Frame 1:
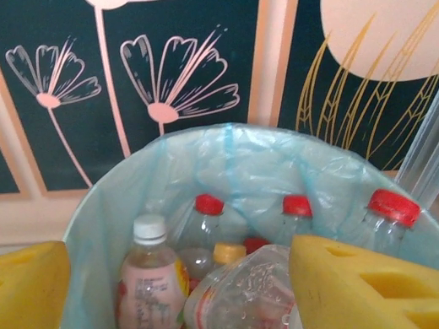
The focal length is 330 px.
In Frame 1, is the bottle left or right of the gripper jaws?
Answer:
left
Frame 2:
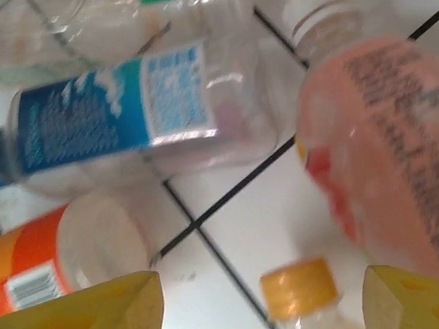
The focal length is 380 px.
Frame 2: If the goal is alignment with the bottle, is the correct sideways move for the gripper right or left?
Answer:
right
